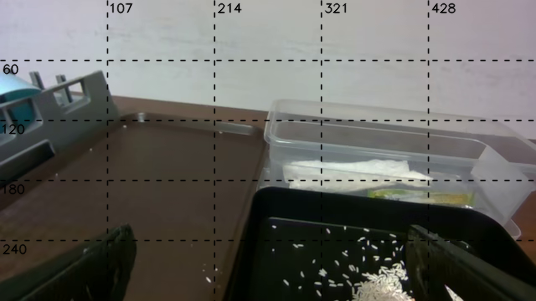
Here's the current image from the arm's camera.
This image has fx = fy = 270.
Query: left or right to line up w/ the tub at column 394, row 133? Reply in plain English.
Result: Looks like right.
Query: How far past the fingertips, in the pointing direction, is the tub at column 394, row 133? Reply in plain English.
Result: Roughly 12.7 inches ahead of the tips.
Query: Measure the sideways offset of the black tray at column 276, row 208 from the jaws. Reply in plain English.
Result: 0.5 inches right, more or less.
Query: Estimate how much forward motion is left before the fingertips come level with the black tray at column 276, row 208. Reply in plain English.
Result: Approximately 7.8 inches.
